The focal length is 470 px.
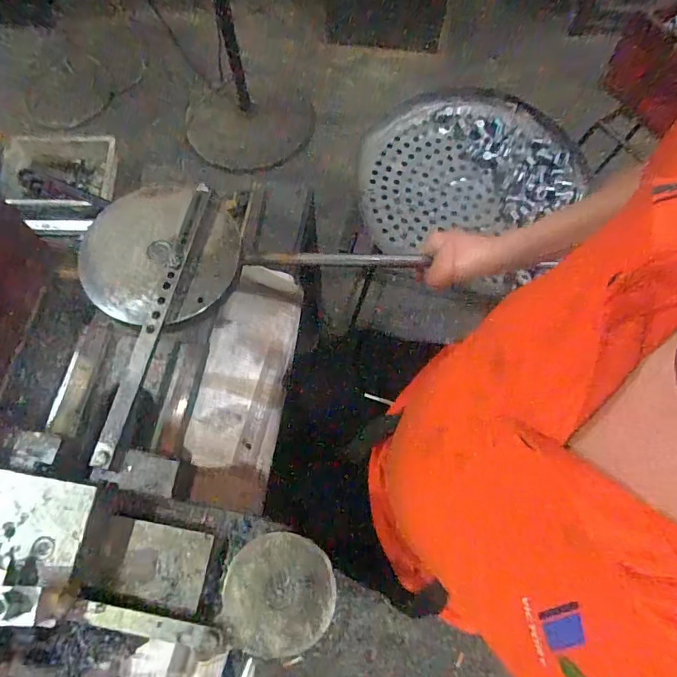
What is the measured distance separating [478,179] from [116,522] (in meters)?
0.75

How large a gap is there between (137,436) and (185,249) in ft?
0.74

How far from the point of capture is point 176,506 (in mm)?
472

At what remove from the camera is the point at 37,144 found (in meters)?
0.79

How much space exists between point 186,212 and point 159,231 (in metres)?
0.04

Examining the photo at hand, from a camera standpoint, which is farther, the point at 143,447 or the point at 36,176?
the point at 36,176

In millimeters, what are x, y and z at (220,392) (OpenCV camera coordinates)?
(-157, 71, 621)

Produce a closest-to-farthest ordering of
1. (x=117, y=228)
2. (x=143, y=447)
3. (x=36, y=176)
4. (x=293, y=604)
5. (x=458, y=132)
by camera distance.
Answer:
(x=293, y=604) < (x=143, y=447) < (x=117, y=228) < (x=36, y=176) < (x=458, y=132)

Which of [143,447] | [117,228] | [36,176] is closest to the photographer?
[143,447]

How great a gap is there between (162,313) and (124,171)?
0.37 metres

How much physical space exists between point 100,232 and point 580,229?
1.838 feet

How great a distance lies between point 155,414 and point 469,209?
1.971 ft

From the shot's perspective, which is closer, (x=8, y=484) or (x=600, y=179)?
(x=8, y=484)

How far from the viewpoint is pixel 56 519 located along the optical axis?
0.41 metres

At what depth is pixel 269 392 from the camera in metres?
0.67

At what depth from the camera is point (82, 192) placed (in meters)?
0.73

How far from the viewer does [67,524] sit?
1.356 ft

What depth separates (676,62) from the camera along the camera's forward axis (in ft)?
3.00

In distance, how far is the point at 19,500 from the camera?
16.54 inches

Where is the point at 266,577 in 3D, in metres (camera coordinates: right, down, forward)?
(-0.065, 0.217, 0.425)

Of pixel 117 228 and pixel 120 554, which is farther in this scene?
pixel 117 228

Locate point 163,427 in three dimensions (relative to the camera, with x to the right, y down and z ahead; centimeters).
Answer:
(-19.2, 9.8, 51.3)

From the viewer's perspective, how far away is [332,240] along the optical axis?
780 millimetres
